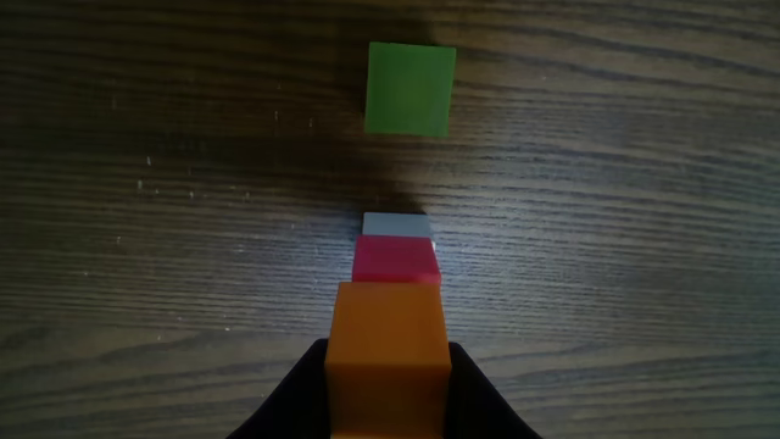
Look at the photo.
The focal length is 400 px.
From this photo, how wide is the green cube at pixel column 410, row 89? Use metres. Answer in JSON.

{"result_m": 0.026}

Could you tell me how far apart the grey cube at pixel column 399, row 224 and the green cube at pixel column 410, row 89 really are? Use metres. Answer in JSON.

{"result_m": 0.052}

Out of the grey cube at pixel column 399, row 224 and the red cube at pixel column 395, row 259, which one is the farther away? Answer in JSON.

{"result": "grey cube"}

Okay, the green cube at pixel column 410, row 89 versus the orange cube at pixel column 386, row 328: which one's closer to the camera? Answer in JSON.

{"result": "orange cube"}

